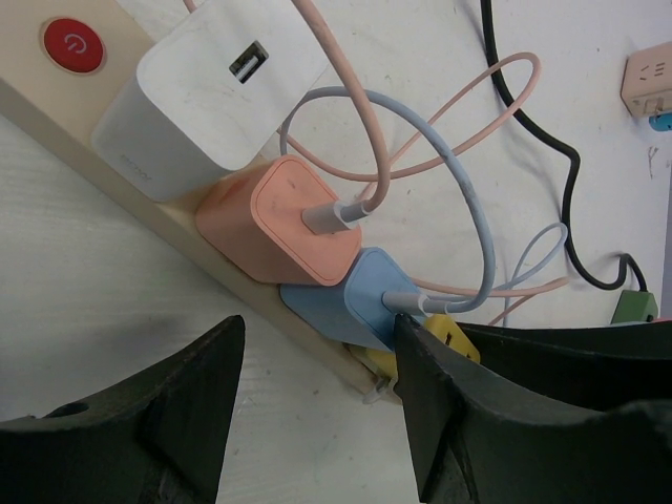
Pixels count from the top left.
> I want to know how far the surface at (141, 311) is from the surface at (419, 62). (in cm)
22.0
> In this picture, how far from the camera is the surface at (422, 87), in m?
0.265
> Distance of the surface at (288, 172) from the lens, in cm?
12.1
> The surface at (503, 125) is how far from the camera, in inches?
12.8
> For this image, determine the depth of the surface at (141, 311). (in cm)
16.8
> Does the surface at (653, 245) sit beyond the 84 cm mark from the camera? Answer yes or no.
no
